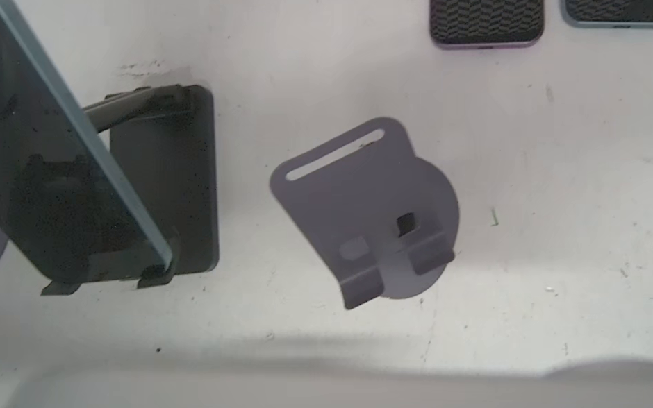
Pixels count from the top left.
Compute the depth of the point at (443, 309) in camera coordinates. Roughly is fine. Answer: 276 mm
Depth-wise, how much farther is the point at (332, 96) than the point at (401, 243)? Roughly is fine. Answer: 78 mm
Which one's nearer, the point at (610, 147) or the point at (349, 21)? Answer: the point at (610, 147)
Give me the depth of the point at (558, 154). Roughly is fine. Answer: 264 mm
quick q: the point at (478, 360) under 100 mm from the cam? Yes or no? Answer: no
